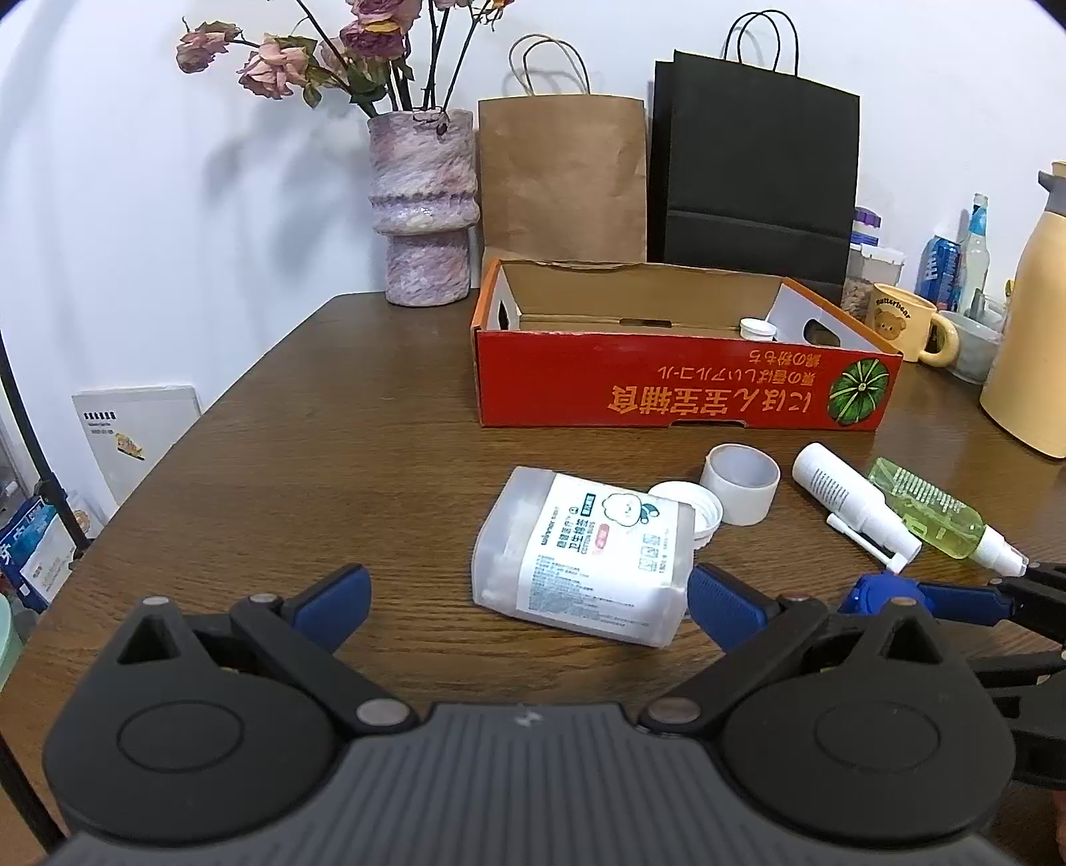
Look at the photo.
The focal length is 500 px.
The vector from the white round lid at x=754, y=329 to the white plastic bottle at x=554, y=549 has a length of 425 millimeters.
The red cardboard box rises 72 millimeters from the table.
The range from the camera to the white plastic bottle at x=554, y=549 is 183 millimeters.
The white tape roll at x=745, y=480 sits 279 millimeters from the camera.
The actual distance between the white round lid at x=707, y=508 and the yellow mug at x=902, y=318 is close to 475 millimeters.
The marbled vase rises 227 millimeters from the table.
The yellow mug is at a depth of 475 millimeters.
